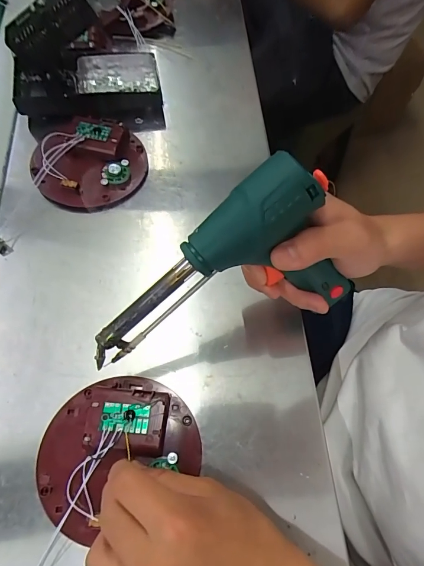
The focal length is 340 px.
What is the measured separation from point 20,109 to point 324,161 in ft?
3.19

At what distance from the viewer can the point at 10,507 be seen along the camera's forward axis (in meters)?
0.26

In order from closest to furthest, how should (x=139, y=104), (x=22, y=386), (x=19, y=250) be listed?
(x=22, y=386), (x=19, y=250), (x=139, y=104)

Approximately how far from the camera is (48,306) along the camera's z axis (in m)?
0.33

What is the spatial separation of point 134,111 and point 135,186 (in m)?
0.12

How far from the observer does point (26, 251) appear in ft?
1.19

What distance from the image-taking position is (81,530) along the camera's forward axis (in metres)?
0.24

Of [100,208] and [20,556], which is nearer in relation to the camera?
[20,556]

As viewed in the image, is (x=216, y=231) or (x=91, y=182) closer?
(x=216, y=231)

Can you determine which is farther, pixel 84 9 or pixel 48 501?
pixel 84 9

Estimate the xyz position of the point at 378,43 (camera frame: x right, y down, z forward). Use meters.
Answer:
(0.346, -0.488, 0.744)

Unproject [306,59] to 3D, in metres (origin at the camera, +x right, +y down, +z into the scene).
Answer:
(0.206, -0.476, 0.783)

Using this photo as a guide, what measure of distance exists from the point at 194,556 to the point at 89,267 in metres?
0.26

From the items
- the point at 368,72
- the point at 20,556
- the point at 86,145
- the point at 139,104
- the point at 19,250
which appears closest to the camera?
the point at 20,556

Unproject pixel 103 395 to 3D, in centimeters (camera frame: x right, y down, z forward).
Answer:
(-8.4, 9.0, 26.8)

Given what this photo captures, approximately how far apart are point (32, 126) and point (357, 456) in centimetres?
51.2

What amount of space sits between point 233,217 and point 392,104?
70.42 inches

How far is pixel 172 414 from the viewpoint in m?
0.28

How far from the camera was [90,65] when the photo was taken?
1.550 ft

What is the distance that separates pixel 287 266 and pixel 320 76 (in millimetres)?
763

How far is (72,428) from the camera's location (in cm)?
27.1

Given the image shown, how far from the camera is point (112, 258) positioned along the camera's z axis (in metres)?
0.35

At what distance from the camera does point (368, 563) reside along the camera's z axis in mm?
303
